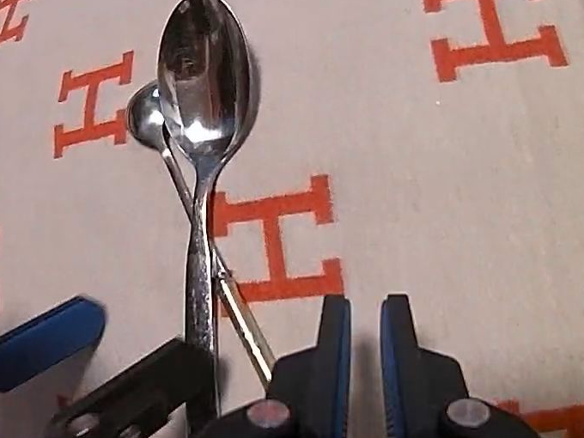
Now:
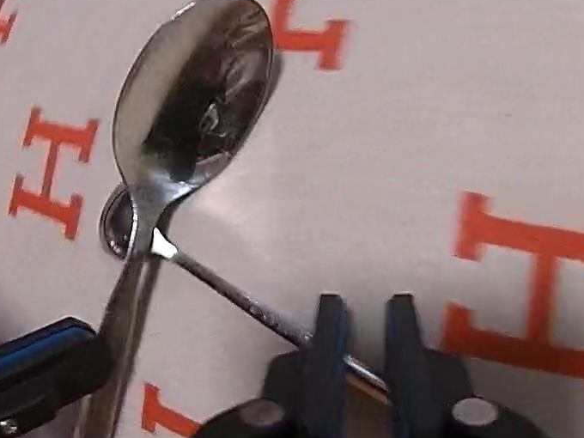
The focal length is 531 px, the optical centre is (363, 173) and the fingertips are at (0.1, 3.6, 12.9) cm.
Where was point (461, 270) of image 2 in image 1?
[220, 246]
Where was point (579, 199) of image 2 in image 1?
[284, 172]
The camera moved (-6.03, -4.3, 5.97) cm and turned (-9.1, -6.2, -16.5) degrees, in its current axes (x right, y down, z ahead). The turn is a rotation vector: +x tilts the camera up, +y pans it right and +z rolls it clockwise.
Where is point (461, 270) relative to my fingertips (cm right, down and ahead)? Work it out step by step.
Same point in image 1: (220, 246)
Lens distortion: small
Corrected for the turn = (220, 246) rotated by (9.1, 6.2, 16.5) degrees = (277, 127)
Parallax in x = 277 - 461 = -184 px
Pixels from centre = 277 - 363 = -86 px
Depth = (focal length * move right - pixels from centre * move ahead) / parallax = (531 * (-6.03) - (-86) * 5.97) / (-184) = (-3201.93 - (-513.42)) / (-184) = -2688.51 / (-184) = 14.6 cm
Right of the camera = (x - centre x) * depth / focal length = (461 - 363) * 14.6 / 531 = 2.7 cm
Down from the camera = (y - centre y) * depth / focal length = (270 - 173) * 14.6 / 531 = 2.7 cm
From the fingertips = (right, down, depth) - fingertips = (2.7, 2.7, 14.6) - (0.1, 3.6, 12.9) = (2.6, -0.9, 1.7) cm
Between the fingers? no
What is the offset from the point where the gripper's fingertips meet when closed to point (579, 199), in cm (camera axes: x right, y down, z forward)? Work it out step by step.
Same point in image 1: (284, 172)
Lens distortion: significant, but it mostly cancels in the depth
Corrected for the turn = (284, 172) rotated by (9.1, 6.2, 16.5) degrees = (356, 74)
Parallax in x = 356 - 579 = -223 px
Pixels from centre = 356 - 363 = -7 px
Depth = (focal length * move right - pixels from centre * move ahead) / parallax = (531 * (-6.03) - (-7) * 5.97) / (-223) = (-3201.93 - (-41.79)) / (-223) = -3160.14 / (-223) = 14.2 cm
Right of the camera: about 6.1 cm
Down from the camera: about 0.7 cm
From the fingertips = (right, down, depth) - fingertips = (6.1, 0.7, 14.2) - (0.1, 3.6, 12.9) = (6.0, -2.9, 1.3) cm
Between the fingers? no
